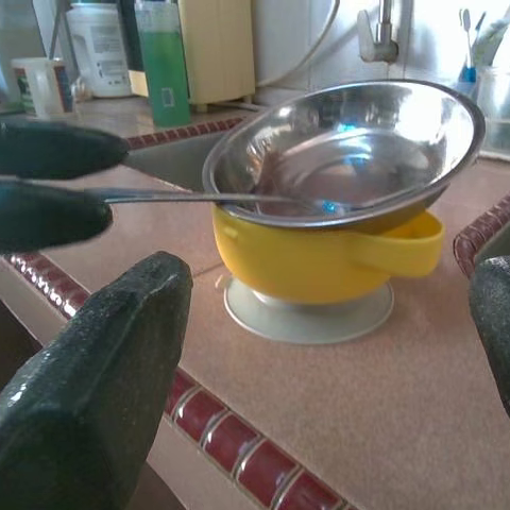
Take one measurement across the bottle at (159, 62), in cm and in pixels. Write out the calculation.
True span ≈ 6.0 cm
Edges: (144, 65), (184, 59)
Apparent span = sqrt((184 - 144)^2 + (65 - 59)^2) = 40 px
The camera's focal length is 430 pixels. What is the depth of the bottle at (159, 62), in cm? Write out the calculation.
Depth = focal length * true span / apparent span = 430 * 6.0 / 40 = 64.5 cm
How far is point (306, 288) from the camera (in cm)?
20.1
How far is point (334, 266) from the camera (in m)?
0.19
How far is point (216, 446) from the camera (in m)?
0.17
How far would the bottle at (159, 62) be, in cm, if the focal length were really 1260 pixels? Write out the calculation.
Depth = focal length * true span / apparent span = 1260 * 6.0 / 40 = 189.0 cm
